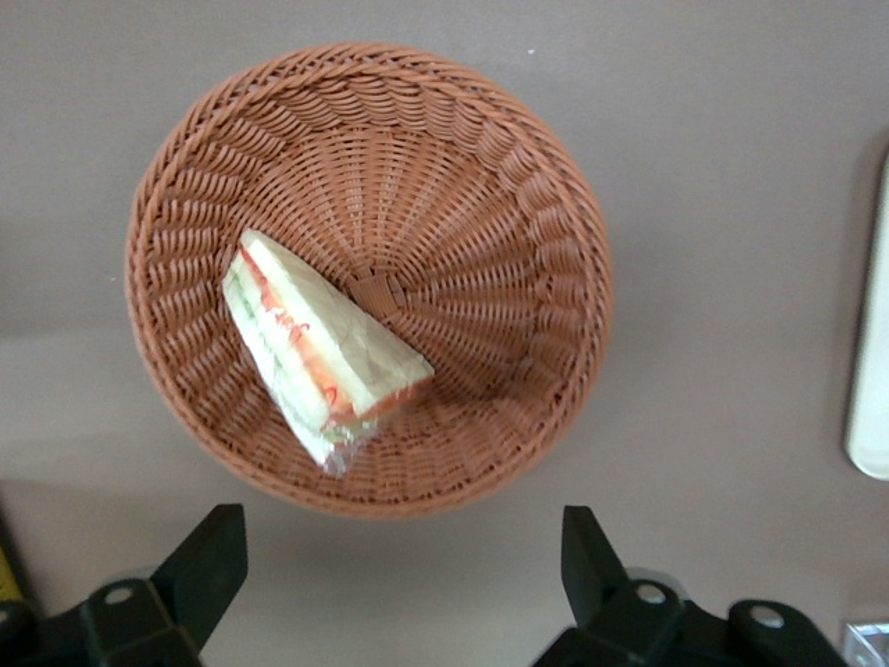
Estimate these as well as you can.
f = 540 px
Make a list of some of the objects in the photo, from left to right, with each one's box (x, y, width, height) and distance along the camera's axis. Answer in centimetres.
1. brown wicker basket: [126, 43, 485, 474]; 34.2 cm
2. wrapped sandwich: [222, 231, 211, 243]; 27.6 cm

